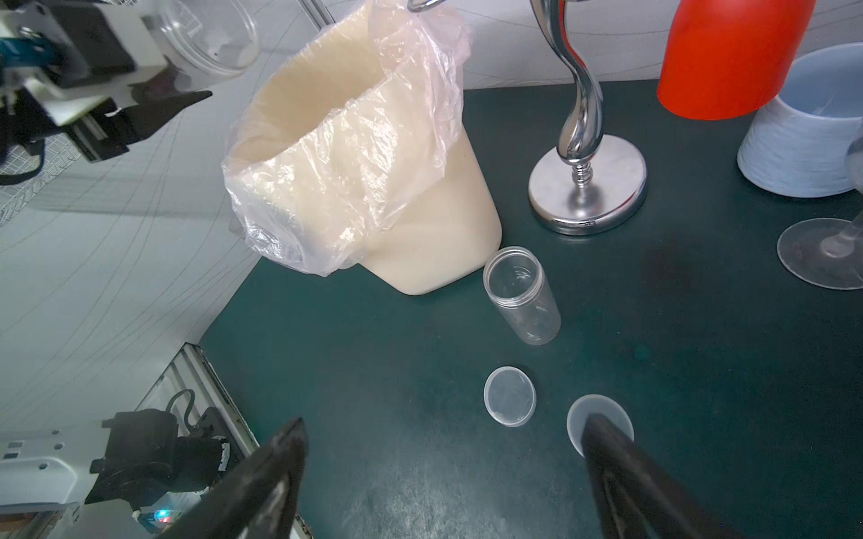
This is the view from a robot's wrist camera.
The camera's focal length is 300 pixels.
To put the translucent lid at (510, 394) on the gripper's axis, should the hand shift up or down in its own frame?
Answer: Down
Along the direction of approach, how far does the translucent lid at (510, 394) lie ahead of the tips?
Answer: 0.173 metres
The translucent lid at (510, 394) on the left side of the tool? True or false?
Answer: False
